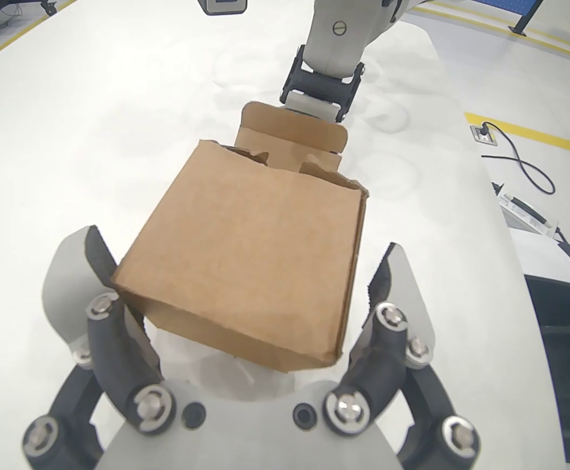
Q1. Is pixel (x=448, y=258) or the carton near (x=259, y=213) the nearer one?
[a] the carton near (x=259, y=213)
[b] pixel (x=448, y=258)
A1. [a] the carton near (x=259, y=213)

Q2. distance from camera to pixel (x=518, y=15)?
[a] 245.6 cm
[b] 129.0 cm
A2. [a] 245.6 cm

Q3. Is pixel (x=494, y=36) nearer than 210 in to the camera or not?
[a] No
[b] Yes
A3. [b] Yes

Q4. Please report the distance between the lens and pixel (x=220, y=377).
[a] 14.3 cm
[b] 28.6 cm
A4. [a] 14.3 cm

